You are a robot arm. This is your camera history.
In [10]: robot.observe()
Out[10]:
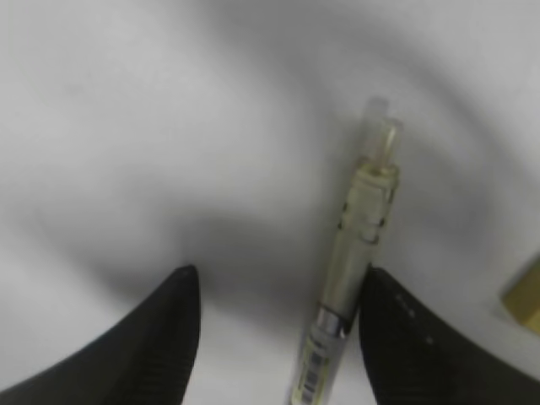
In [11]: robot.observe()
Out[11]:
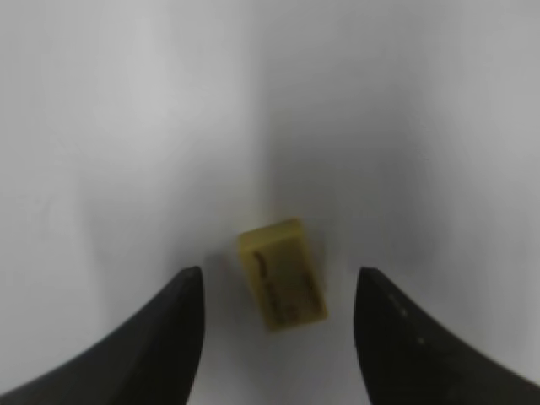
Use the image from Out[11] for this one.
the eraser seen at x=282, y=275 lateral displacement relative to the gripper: 1 mm to the right
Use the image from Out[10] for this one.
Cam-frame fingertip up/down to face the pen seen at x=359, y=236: Up
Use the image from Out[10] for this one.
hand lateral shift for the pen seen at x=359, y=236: 22 mm to the right
